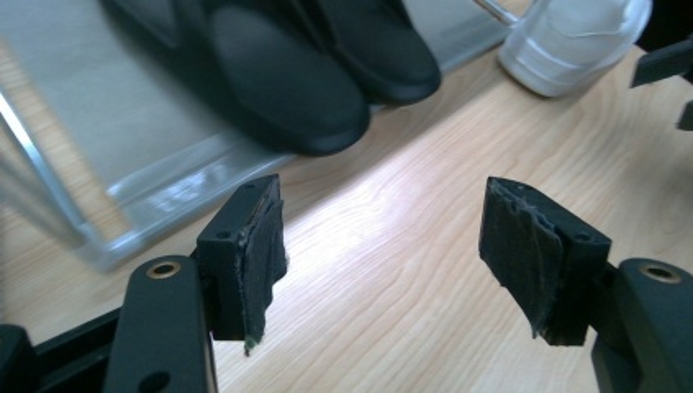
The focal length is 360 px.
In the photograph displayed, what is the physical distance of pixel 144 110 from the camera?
245 millimetres

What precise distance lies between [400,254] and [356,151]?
0.285 ft

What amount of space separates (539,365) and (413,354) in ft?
0.277

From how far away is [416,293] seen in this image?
0.227 meters

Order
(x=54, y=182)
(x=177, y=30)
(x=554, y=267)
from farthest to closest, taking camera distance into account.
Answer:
(x=177, y=30) > (x=54, y=182) > (x=554, y=267)

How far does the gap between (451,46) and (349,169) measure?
0.199 metres

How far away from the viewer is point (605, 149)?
1.139 ft

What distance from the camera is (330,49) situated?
0.898ft

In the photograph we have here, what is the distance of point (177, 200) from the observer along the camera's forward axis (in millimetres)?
215

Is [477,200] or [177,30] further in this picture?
[477,200]

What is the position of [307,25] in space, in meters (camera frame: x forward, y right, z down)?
(0.262, -0.029, -0.126)

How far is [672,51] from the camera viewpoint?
0.255 m

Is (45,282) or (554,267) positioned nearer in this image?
(554,267)

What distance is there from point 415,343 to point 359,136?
13.6cm

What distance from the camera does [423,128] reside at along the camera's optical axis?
0.304 metres

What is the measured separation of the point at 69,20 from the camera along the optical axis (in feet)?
0.890

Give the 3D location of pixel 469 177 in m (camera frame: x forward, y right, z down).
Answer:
(0.288, 0.099, -0.015)

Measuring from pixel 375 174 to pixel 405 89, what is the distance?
0.226 ft

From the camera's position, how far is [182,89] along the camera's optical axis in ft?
0.856

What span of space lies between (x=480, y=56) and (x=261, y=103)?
26.5 cm

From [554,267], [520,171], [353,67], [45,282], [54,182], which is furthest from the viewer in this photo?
[520,171]

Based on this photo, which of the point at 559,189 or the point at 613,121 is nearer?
the point at 559,189

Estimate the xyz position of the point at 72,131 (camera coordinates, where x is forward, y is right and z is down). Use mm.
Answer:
(225, -175, -41)
